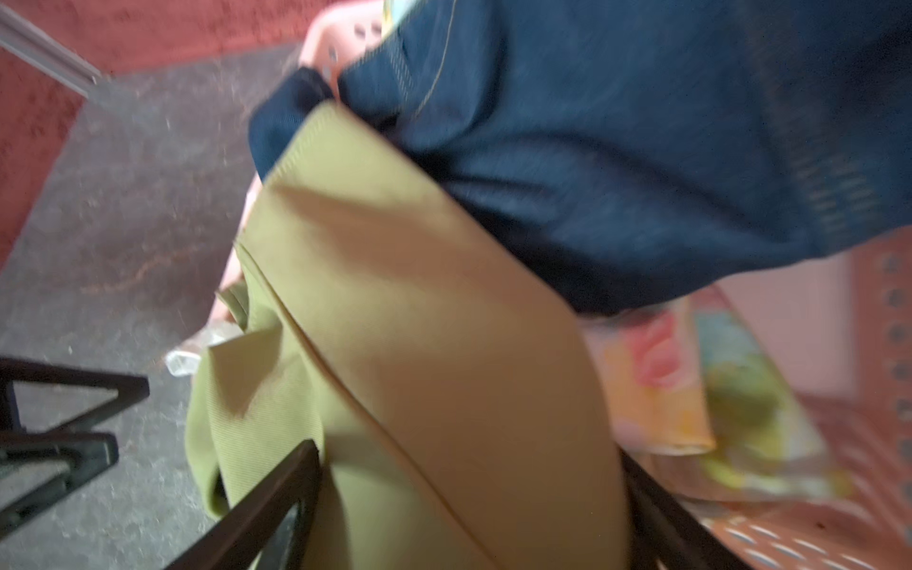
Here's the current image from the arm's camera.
My fingers vs the cloth near 761,175: how far apart, left to right? Use millimetres. Tell me briefly. -> Just about 99 mm right.
How far off is the cloth near 761,175 from whoever took this picture? Use millimetres. Answer in a sentence. -> That's 103 mm.
Operator here: in the gripper camera, should I jog up or down to aim at the cloth near 761,175? Answer in a sentence. -> Move the hand up.
